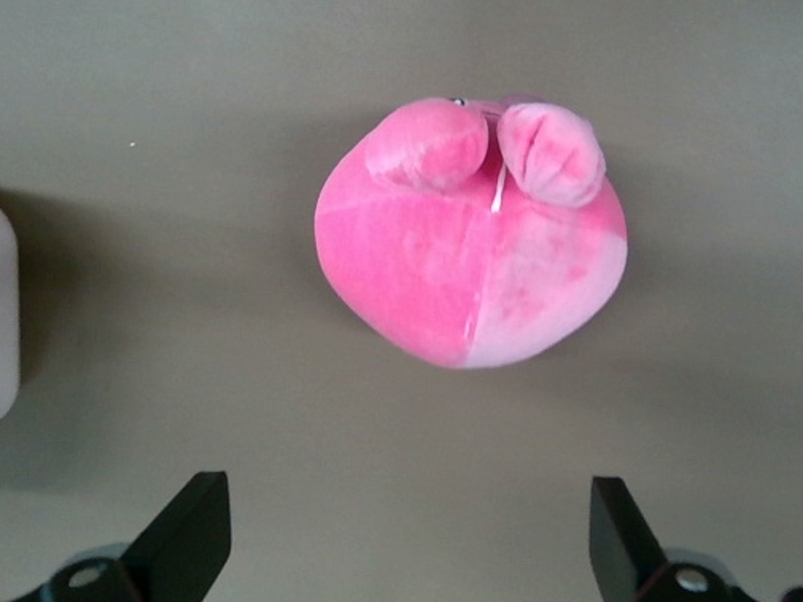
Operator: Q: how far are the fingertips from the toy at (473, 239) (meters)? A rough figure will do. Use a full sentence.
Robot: The toy at (473, 239) is located 0.16 meters from the end effector's fingertips.
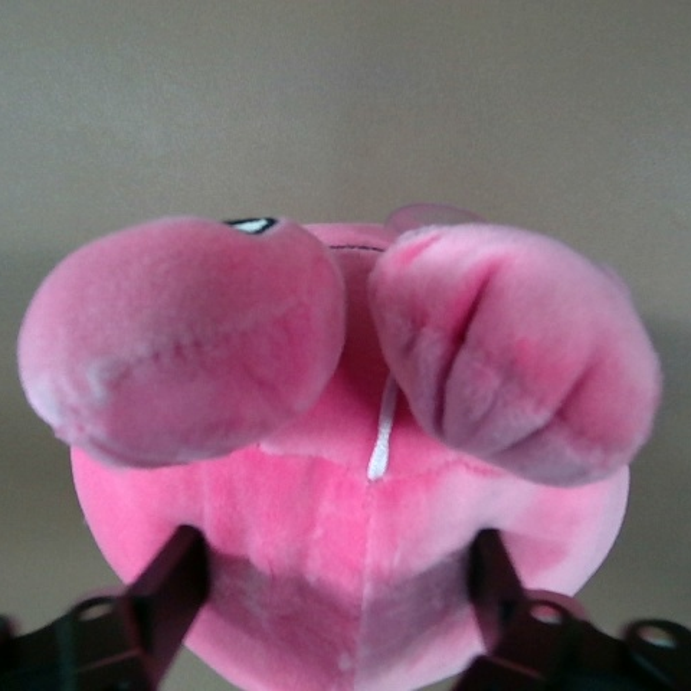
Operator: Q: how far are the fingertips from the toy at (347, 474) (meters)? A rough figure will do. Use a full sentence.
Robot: The toy at (347, 474) is located 0.05 meters from the end effector's fingertips.
